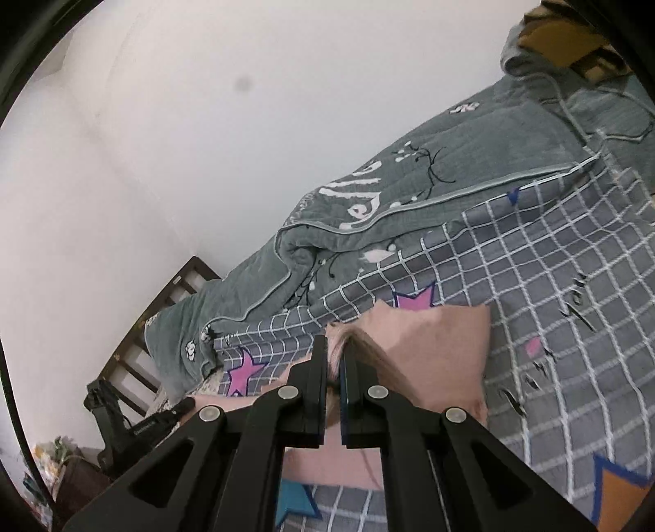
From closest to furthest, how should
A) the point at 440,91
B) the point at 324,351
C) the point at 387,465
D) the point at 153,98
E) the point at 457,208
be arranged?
the point at 387,465 → the point at 324,351 → the point at 457,208 → the point at 440,91 → the point at 153,98

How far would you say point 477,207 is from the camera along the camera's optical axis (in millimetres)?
324

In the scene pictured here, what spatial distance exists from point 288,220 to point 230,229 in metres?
0.631

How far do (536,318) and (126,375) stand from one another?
4.301 ft

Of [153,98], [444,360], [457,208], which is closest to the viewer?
[444,360]

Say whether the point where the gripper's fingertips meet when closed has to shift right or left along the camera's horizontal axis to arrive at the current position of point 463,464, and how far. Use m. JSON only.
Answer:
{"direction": "right", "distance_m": 0.034}

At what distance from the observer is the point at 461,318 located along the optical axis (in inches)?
11.29

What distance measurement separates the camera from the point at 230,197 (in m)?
0.947

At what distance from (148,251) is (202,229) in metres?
0.330

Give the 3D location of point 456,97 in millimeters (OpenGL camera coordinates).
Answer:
(337, 491, -491)

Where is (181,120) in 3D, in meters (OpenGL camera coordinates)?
(-0.613, 0.649, -0.744)

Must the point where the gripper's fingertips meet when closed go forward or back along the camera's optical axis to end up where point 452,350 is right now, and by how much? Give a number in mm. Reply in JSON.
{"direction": "forward", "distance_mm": 131}

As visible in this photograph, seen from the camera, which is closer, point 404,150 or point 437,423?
point 437,423

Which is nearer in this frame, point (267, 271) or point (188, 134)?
point (267, 271)

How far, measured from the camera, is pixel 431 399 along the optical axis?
8.76 inches

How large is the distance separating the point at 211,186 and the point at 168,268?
1.665 ft

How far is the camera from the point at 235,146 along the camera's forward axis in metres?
0.790

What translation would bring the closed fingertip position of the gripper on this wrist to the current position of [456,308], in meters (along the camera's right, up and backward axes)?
(0.164, -0.003, -0.176)

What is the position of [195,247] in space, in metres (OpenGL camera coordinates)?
(-0.733, 0.169, -1.206)

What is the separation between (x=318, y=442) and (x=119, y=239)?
1378mm

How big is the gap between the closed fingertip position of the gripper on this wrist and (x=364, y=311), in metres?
0.356

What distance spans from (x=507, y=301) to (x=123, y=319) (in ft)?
4.275

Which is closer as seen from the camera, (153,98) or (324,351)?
(324,351)

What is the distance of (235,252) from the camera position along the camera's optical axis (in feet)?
3.762

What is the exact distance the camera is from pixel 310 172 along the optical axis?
79.0 cm

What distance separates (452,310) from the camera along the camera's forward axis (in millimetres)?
304

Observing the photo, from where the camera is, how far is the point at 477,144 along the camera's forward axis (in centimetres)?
34.0
